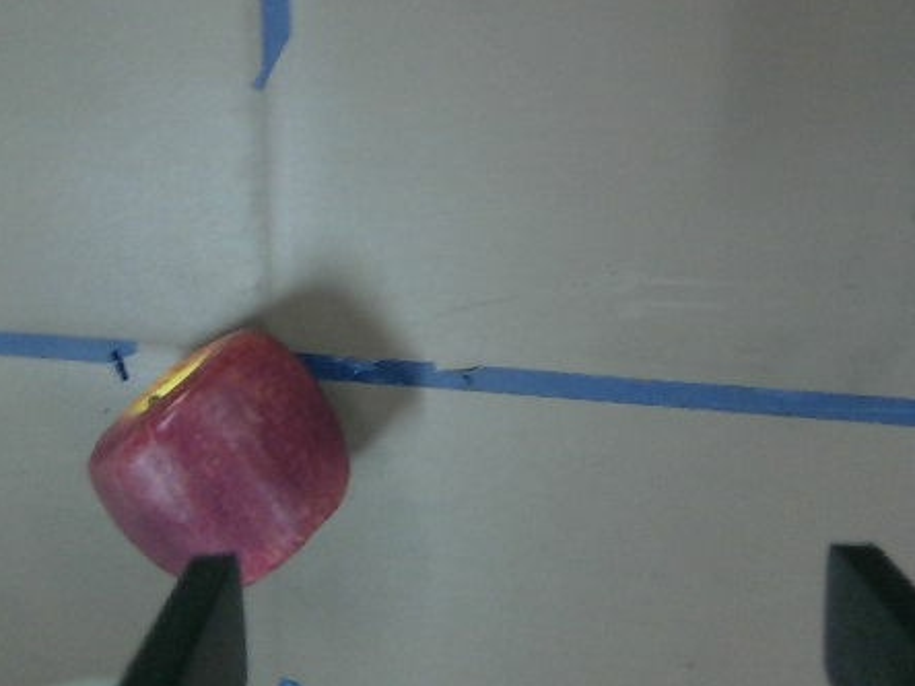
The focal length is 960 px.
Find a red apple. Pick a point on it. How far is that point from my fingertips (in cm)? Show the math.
Where the fingertips would meet: pixel (528, 571), depth ≈ 16.0 cm
Red apple: pixel (227, 462), depth ≈ 28.3 cm
Ahead = object depth − fingertip depth = 28.3 − 16.0 = 12.3 cm
Right of the fingertips ≈ -8.0 cm
Down from the fingertips ≈ 1.2 cm
Total distance = √(ahead² + right² + down²) = √(12.3² + (-8.0)² + 1.2²) = 14.7 cm
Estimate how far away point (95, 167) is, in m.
0.333
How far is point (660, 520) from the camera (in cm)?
34.1
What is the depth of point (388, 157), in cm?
31.8
